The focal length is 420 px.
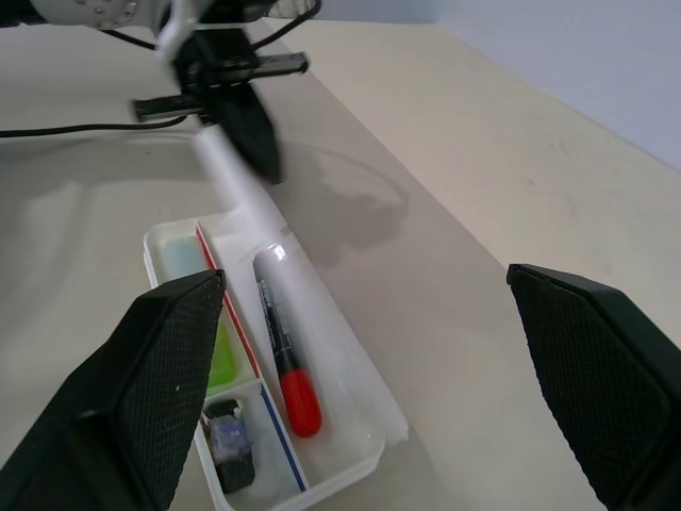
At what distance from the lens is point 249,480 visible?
7.92 inches

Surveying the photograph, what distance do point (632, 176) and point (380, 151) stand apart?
1.067 feet

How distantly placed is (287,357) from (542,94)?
62.4 centimetres

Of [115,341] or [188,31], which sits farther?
[188,31]

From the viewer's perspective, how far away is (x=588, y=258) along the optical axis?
0.384 metres

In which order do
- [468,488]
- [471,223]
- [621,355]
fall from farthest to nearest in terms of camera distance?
[471,223] > [468,488] > [621,355]

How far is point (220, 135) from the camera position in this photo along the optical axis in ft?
0.885

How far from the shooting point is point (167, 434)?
0.225 ft

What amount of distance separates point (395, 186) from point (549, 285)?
12.96 inches

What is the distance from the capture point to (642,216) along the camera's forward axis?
1.473 feet

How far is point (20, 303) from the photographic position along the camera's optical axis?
252mm

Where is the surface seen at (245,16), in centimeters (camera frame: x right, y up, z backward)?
(-5.6, 15.1, -26.0)

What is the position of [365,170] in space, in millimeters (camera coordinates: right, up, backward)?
(30, 86, -415)

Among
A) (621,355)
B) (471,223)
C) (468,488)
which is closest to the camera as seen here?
(621,355)

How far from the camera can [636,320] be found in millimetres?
67

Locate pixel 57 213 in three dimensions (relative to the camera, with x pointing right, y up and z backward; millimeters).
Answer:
(-203, 33, -306)

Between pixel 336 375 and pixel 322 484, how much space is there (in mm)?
60

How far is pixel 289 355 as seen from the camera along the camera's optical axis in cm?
24.6

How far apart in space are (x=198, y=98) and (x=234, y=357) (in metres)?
0.168

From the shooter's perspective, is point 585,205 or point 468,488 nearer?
point 468,488

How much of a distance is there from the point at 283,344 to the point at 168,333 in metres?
0.185

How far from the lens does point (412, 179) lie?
420mm

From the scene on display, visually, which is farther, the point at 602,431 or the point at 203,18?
the point at 203,18
